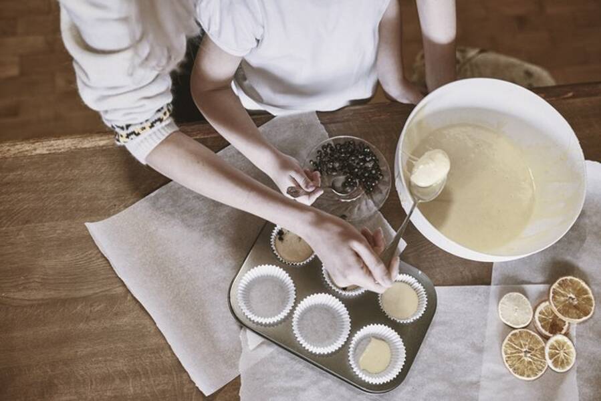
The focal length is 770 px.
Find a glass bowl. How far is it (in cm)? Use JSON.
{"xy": [345, 185], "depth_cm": 100.2}
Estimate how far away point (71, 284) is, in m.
1.007
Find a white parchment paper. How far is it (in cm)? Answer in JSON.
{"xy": [198, 257], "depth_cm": 101.9}
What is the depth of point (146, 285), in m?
1.003
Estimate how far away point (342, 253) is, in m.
0.879
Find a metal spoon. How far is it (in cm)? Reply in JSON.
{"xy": [417, 200], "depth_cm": 93.3}
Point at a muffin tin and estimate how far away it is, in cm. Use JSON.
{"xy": [353, 306], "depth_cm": 98.8}
